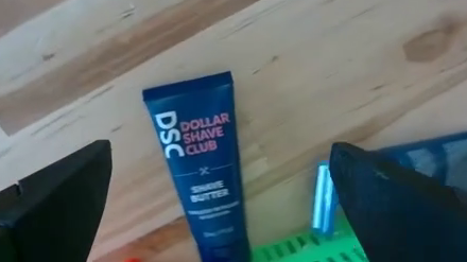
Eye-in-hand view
Give me the depth of the dark blue tube @ 202,170.
(A) 3 cm
(B) 17 cm
(C) 5 cm
(D) 9 cm
-> B
left/right + up/down from the gripper axis to the dark blue tube @ 202,170
(A) left 0 cm, up 4 cm
(B) left 0 cm, down 4 cm
-> B
